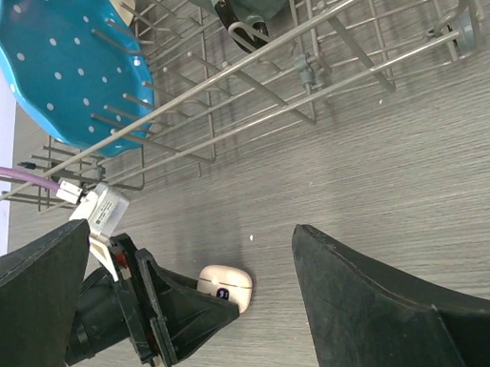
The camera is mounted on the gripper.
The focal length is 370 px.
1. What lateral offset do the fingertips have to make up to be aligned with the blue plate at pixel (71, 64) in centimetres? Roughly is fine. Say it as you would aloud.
Left by twelve centimetres
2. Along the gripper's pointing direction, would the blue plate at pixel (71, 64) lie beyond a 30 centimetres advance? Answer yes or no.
No
